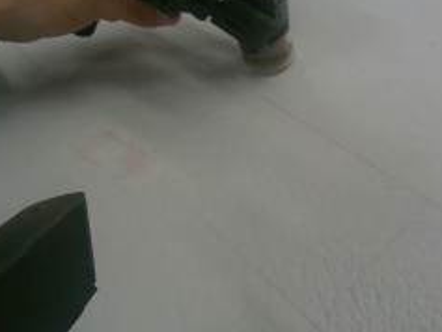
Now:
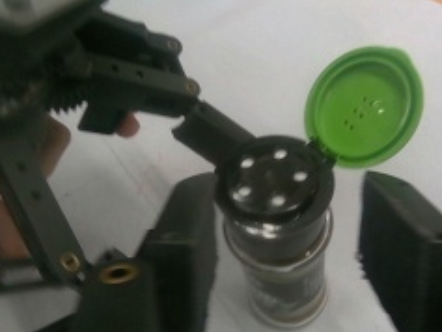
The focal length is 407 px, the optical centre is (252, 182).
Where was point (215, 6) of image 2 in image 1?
out of view
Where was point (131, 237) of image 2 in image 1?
[146, 52]
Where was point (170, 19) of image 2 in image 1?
out of view
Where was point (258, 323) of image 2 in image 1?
[247, 78]
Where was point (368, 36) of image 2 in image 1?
out of view
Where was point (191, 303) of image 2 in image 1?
on the gripper
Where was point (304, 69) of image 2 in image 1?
out of view
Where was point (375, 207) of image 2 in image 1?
on the gripper
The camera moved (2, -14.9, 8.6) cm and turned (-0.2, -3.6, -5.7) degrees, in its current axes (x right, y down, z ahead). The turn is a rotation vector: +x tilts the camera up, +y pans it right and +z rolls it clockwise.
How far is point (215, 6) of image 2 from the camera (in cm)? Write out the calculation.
Match in image 1: out of view, so can't triangulate
Depth by eye ≈ 38.9 cm
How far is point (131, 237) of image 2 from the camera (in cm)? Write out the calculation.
Match in image 1: (146, 52)
Lens distortion: small
With the camera's turn undone = (146, 52) rotated by (0.2, 3.6, 5.7) degrees = (186, 44)
Disparity in y = 44 - 237 = -193 px
Pixels from centre = 44 - 182 = -138 px
Depth = (focal length * move down - pixels from centre * move ahead) / disparity = (407 * (-14.9) - (-138) * 8.6) / (-193) = (-6064.3 - (-1186.8)) / (-193) = -4877.5 / (-193) = 25.3 cm
